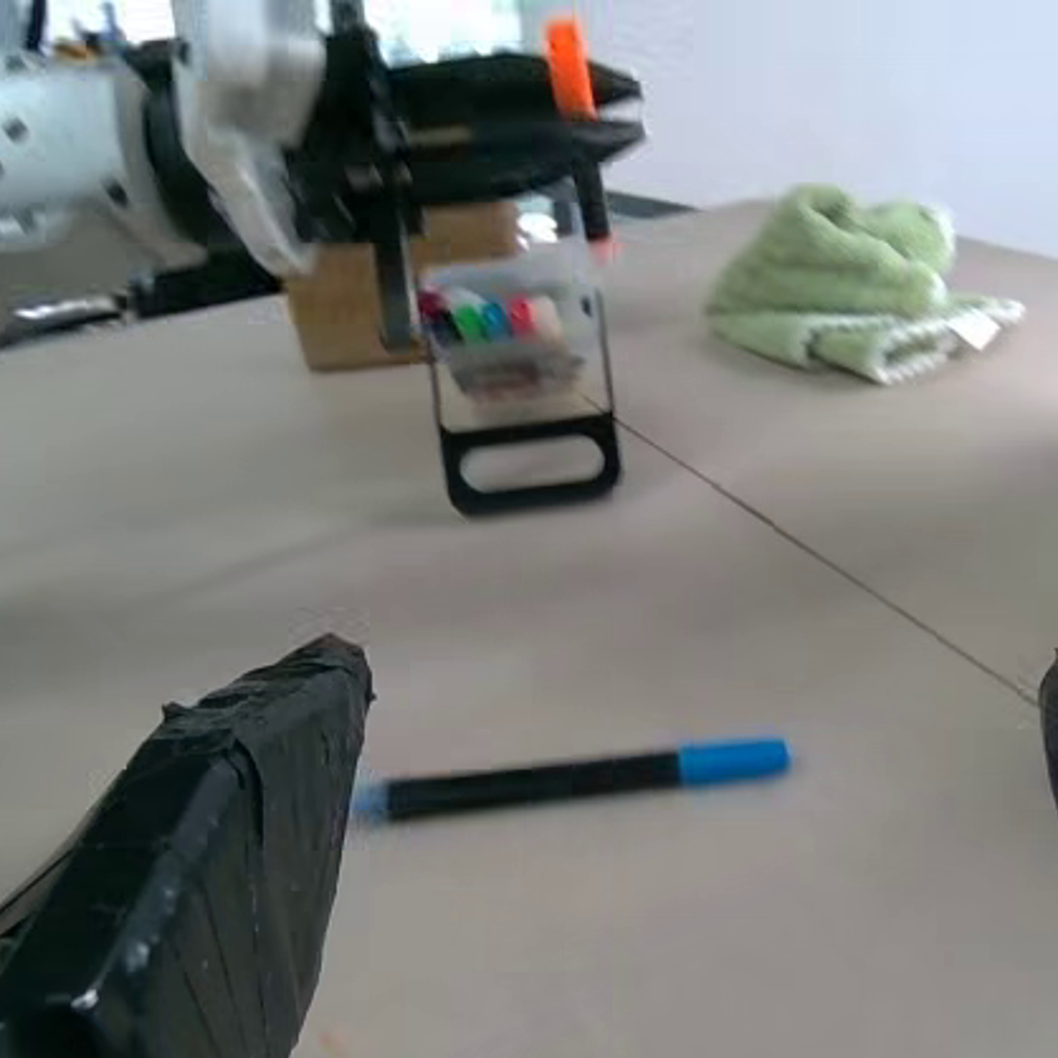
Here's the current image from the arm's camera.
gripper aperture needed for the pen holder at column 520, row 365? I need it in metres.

Approx. 0.079 m.

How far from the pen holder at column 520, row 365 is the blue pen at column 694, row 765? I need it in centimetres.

Approx. 21.8 cm.

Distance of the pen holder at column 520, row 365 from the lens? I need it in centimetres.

Approx. 43.5 cm.

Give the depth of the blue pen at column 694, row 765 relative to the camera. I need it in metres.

Approx. 0.291 m.

